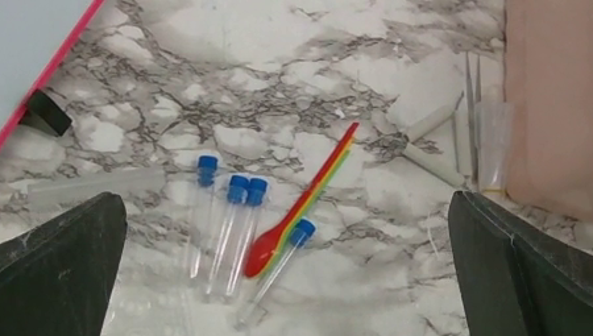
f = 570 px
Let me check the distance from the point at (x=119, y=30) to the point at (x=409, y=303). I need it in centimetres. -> 28.2
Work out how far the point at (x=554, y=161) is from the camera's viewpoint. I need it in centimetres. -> 39.8
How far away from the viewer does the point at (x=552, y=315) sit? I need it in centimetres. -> 8.9
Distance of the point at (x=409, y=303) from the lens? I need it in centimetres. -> 41.2
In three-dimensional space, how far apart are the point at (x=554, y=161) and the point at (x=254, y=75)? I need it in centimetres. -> 22.5
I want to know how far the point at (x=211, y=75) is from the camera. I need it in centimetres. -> 41.4
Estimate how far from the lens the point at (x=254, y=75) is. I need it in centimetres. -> 42.6
